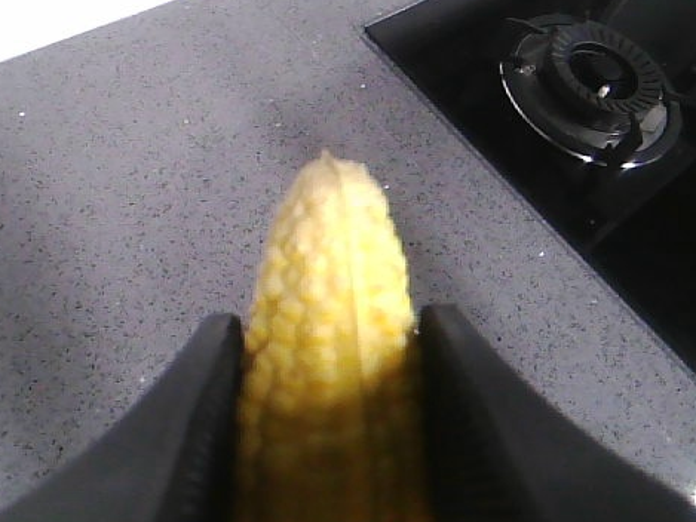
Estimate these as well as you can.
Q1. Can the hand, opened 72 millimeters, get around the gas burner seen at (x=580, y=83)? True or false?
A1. False.

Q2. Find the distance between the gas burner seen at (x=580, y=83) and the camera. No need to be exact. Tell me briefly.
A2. Approximately 629 millimeters.

